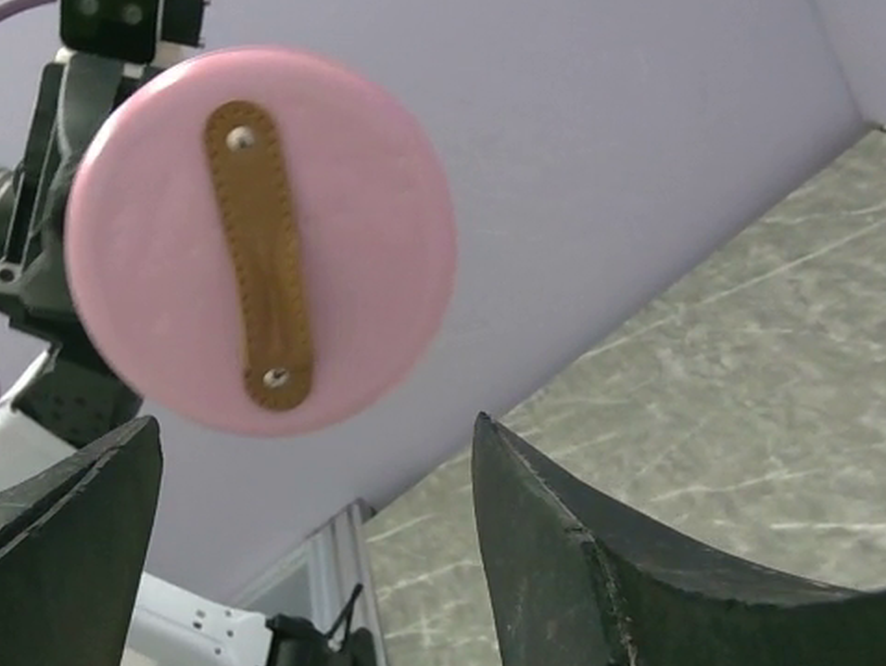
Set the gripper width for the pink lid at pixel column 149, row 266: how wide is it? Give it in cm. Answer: 10.4 centimeters
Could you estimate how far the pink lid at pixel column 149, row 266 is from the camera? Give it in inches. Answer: 7.6 inches
